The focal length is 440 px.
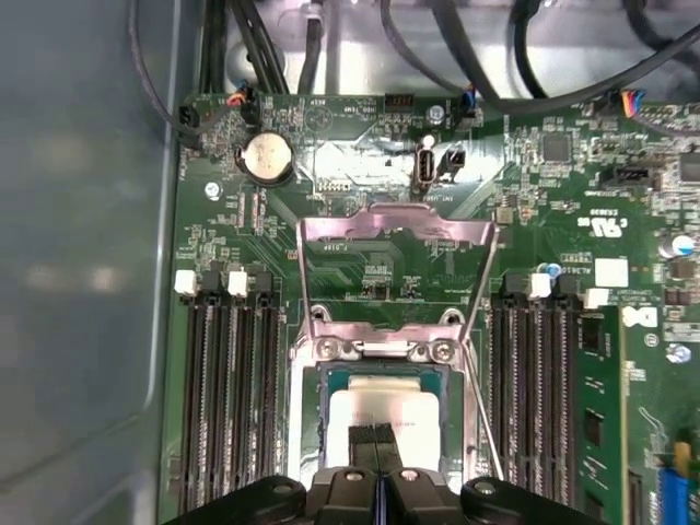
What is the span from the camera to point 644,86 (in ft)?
0.647

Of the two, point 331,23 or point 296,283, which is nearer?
point 296,283

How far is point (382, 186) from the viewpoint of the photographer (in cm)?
18.5

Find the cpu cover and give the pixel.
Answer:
(393,219)

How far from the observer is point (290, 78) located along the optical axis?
0.677 feet

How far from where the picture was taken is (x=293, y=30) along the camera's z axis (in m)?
0.209

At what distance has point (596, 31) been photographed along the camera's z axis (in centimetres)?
20.3

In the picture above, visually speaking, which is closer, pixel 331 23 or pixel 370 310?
pixel 370 310

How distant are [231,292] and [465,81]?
0.466ft

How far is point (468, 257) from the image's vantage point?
18.1cm

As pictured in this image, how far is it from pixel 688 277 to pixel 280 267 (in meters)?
0.168

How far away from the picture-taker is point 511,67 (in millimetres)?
201

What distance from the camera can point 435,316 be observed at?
0.179m

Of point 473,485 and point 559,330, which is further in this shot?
point 559,330

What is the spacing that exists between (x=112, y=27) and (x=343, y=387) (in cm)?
15.0

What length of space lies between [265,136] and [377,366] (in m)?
0.106

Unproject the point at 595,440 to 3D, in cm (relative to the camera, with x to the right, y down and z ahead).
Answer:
(9.0, 6.3, 15.6)

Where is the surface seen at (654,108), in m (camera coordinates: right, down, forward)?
(0.133, -0.068, 0.186)
